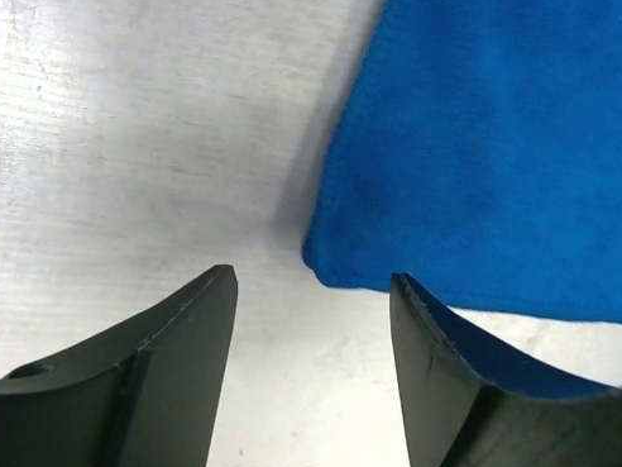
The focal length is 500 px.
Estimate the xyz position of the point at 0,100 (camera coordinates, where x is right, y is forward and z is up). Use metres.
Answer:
(-0.082, 0.132, 0.035)

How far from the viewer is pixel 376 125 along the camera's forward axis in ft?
0.537

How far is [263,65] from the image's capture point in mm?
146

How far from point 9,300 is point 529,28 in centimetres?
18.9

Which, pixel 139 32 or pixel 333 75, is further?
pixel 333 75

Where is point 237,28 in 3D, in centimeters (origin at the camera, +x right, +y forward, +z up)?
(-2.1, 13.9, 5.8)

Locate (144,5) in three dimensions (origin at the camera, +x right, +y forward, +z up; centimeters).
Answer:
(-4.4, 13.0, 6.0)

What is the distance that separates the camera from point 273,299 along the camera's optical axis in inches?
7.52

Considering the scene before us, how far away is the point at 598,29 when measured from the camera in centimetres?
16.4

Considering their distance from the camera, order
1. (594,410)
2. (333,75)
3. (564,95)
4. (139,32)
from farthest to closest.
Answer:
(564,95) > (333,75) > (139,32) > (594,410)

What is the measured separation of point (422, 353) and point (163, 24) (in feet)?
0.352

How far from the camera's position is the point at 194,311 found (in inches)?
4.32

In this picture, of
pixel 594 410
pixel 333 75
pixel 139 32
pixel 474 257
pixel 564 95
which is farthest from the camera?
pixel 474 257

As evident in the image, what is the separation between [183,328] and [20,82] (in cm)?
8.3

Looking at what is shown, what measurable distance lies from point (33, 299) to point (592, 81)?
20.6 cm

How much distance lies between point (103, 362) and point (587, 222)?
0.662ft

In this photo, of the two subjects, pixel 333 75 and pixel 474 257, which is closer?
pixel 333 75

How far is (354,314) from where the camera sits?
0.207 m

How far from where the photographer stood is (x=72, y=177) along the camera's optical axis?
14.7 cm

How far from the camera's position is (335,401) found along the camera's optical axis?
0.759 ft

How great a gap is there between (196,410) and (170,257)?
6.9 centimetres

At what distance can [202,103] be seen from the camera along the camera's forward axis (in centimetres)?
14.7
